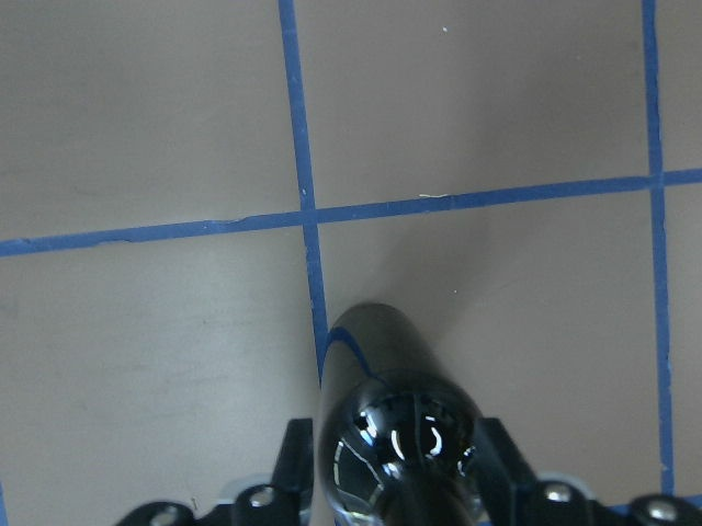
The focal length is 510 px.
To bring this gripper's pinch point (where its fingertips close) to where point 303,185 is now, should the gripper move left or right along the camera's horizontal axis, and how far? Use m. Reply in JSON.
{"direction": "left", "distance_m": 0.047}

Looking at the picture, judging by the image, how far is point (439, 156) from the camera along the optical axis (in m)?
0.345

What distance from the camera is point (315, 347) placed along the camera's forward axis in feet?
1.163

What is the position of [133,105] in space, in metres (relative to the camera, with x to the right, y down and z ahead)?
(-0.147, -0.104, 0.335)

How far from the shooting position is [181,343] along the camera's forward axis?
351 mm

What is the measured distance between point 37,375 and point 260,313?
0.160 meters

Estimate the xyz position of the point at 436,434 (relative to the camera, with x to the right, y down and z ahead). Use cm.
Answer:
(2.8, 6.0, 17.8)

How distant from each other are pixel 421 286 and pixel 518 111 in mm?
136

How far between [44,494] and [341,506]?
29.4 cm

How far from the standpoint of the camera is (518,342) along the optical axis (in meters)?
0.359

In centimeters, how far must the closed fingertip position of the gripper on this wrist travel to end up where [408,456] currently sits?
1.3

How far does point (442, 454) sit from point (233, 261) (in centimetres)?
21.8

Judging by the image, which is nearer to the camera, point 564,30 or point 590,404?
point 564,30

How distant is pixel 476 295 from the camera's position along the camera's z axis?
0.355 meters

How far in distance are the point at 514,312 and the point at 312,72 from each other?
21.5 centimetres

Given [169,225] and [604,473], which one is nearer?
[169,225]

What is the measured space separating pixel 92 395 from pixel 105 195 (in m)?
0.139

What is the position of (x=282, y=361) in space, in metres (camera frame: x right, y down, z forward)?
(-0.051, 0.069, 0.355)

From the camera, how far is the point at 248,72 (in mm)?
336

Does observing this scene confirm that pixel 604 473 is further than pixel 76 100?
Yes

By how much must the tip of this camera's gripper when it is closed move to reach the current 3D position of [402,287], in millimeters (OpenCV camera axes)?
(20, -41, 192)

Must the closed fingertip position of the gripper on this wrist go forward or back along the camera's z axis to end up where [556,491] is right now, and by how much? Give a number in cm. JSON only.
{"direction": "back", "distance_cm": 4.9}

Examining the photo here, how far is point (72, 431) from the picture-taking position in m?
0.355

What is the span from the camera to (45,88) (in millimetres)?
332

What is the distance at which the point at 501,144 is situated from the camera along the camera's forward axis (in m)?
0.345
